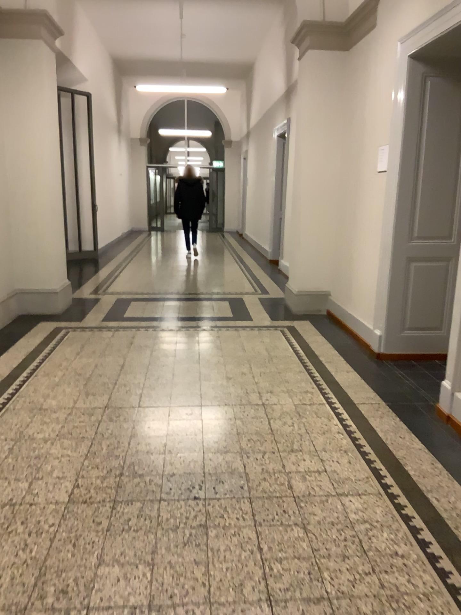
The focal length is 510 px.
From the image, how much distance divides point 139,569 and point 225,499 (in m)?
0.53

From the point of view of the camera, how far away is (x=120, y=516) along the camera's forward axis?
213 cm

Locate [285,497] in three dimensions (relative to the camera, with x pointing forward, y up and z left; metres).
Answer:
(2.29, -0.88, -0.25)

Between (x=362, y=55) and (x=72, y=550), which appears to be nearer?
(x=72, y=550)

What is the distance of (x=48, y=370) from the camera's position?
3.80 metres

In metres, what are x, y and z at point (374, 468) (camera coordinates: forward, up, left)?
(2.53, -0.83, -0.72)

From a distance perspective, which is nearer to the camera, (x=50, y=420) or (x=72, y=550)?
(x=72, y=550)

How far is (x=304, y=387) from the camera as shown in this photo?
141 inches

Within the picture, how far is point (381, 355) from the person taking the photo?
423 centimetres

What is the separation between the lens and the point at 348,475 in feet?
8.08

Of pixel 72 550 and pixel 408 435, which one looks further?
pixel 408 435

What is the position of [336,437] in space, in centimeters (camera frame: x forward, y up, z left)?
(285, -76, -59)

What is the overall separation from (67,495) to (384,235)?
9.87ft

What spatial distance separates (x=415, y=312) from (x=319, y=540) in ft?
8.70

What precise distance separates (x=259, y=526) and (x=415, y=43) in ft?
10.8

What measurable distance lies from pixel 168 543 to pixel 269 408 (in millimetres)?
1373

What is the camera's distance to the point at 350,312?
16.2 feet

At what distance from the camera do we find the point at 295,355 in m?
4.25

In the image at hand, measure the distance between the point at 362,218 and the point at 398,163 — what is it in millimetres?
862

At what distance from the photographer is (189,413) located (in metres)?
3.13

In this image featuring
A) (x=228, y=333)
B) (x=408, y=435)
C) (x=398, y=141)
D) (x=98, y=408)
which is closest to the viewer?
(x=408, y=435)

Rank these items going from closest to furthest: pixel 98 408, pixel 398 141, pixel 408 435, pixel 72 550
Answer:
pixel 72 550
pixel 408 435
pixel 98 408
pixel 398 141

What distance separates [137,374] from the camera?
375 cm
